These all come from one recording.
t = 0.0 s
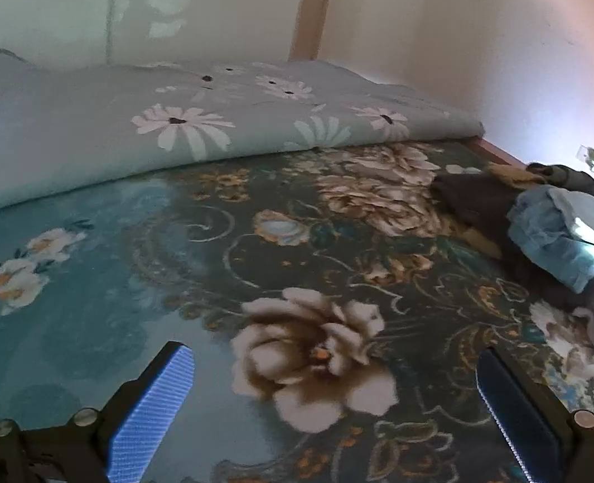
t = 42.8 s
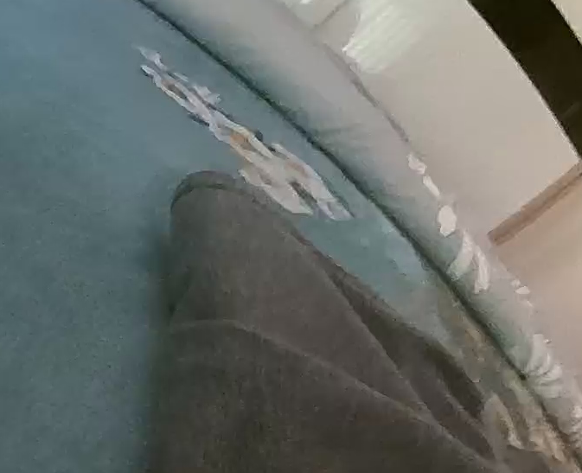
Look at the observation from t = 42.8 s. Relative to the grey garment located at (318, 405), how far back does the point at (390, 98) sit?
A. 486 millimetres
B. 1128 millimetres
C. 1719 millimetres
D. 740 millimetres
C
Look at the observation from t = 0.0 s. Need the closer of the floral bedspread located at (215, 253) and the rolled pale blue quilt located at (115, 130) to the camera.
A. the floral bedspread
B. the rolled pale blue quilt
A
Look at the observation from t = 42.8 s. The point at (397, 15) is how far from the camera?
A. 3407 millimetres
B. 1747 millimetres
B
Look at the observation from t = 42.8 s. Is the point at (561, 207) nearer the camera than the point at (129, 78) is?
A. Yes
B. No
B
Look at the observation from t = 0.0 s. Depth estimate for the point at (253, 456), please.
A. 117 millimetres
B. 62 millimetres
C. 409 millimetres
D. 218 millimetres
D
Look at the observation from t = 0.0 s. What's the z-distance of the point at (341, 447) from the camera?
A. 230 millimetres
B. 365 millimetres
A
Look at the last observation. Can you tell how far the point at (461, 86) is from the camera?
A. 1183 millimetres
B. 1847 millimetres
B
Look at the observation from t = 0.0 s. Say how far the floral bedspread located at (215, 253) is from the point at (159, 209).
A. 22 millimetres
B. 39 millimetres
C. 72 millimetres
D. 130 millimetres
D
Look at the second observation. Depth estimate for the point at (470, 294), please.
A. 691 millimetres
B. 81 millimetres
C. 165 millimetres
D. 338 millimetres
A
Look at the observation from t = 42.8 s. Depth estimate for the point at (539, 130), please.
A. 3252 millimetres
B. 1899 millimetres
B
